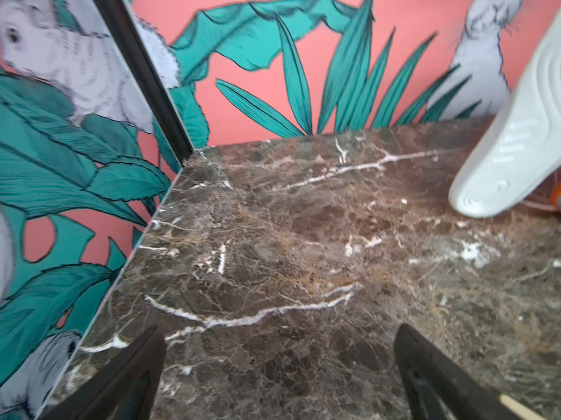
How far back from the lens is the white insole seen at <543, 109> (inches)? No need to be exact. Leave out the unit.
7
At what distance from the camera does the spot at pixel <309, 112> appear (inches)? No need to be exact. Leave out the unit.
17
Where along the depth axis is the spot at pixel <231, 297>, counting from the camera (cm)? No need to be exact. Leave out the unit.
25
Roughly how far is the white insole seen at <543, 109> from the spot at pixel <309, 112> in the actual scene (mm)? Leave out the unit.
321
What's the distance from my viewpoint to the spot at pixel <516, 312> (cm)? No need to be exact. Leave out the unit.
20
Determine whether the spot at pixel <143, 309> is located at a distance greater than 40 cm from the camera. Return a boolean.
False
